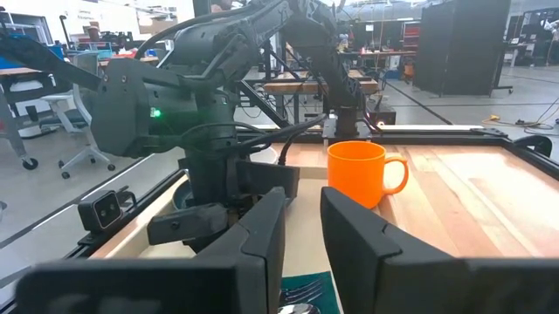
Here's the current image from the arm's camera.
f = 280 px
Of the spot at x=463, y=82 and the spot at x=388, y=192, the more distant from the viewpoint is the spot at x=463, y=82.
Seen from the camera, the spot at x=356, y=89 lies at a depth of 68.9 cm.
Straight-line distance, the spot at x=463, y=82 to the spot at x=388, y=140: 568.1 cm.
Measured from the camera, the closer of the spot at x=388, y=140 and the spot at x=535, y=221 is the spot at x=535, y=221.
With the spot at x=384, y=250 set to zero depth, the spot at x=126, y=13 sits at 461.0 cm.
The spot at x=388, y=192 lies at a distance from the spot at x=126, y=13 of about 561.6 cm.
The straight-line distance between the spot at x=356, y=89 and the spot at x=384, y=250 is 67.7 cm.
